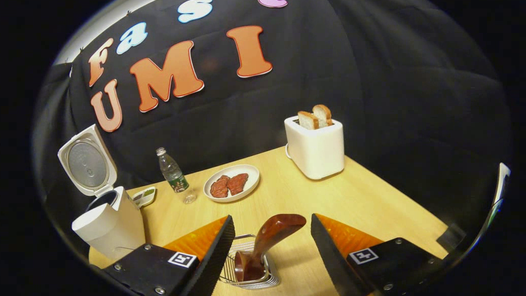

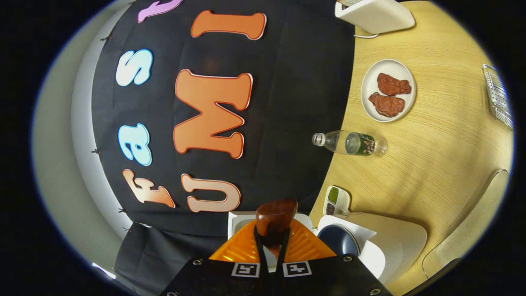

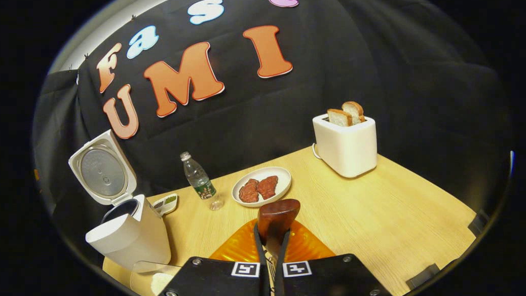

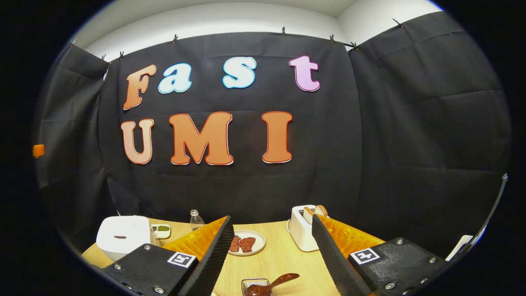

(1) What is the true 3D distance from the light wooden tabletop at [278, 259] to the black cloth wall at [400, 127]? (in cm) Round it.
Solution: 89
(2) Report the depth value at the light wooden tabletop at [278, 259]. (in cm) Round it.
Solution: 47
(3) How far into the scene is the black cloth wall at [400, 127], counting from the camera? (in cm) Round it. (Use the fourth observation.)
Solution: 61
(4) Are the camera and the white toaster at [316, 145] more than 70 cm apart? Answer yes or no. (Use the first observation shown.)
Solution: no
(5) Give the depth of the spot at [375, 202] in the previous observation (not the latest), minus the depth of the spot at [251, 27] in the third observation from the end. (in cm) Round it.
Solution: -17
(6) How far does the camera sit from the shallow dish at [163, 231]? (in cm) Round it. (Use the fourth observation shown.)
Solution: 62
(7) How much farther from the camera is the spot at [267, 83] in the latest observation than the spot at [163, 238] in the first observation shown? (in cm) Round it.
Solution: 49
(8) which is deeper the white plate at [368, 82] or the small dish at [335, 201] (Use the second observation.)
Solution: small dish
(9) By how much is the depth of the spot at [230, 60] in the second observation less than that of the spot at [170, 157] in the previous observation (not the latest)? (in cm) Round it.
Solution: 23
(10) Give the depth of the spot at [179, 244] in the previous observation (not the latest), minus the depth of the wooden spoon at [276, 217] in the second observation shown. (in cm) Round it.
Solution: 25
